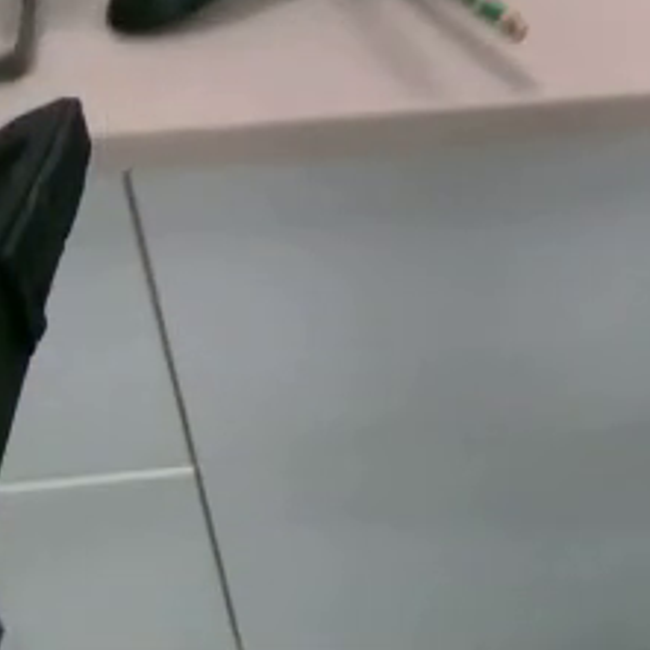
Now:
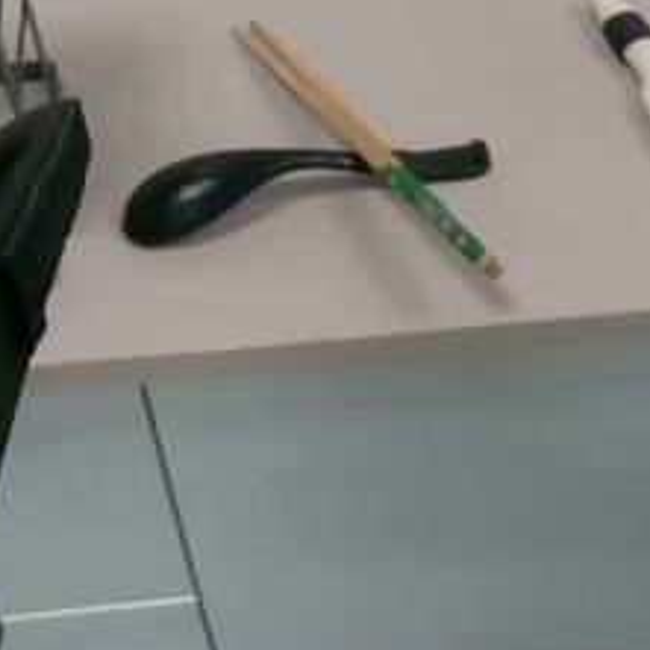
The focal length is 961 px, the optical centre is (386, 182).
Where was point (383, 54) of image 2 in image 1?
out of view
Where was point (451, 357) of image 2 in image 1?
[466, 141]
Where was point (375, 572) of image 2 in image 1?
[382, 438]
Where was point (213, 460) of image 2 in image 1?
[205, 282]
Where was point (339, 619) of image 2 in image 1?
[345, 498]
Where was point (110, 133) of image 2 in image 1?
out of view
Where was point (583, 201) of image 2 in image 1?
out of view
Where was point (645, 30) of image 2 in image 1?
out of view
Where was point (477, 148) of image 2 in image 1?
out of view
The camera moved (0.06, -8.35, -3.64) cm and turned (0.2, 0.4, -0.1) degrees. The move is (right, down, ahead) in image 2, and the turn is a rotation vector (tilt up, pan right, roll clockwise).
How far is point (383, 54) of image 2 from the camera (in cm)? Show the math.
Match in image 1: out of view, so can't triangulate
Estimated depth ≈ 51.6 cm
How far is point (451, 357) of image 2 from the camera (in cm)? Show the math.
Match in image 1: (466, 141)
Lens distortion: small
Without the rotation = (466, 141) rotated by (-0.2, -0.4, 0.1) degrees = (459, 145)
Parallax in y = 145 - 357 = -212 px
Pixels from centre = 145 - 182 = -37 px
Depth = (focal length · move down - pixels from centre · move ahead) / parallax = (961 · (-8.35) - (-37) · (-3.64)) / (-212) = (-8024.35 - 134.68) / (-212) = -8159.03 / (-212) = 38.5 cm
